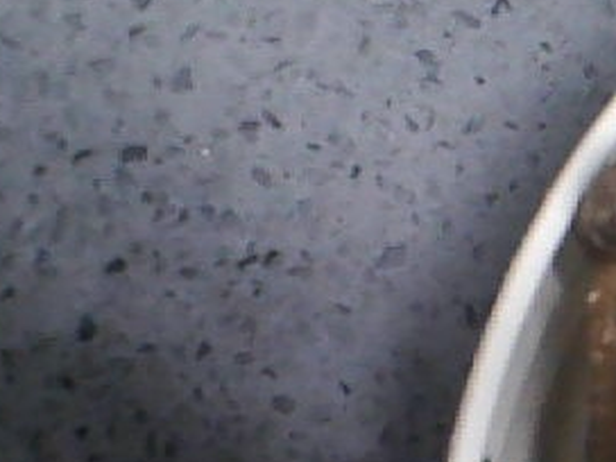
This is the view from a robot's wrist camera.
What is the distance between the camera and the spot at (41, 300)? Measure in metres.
~0.120 metres.
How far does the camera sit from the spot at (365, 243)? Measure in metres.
~0.134 metres.
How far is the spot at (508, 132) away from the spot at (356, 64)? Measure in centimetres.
~2.2 centimetres.
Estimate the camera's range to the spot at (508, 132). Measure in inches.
~5.7 inches.
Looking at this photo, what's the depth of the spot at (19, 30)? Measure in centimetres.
~12.3 centimetres.
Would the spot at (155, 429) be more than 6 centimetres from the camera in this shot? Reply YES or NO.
YES.
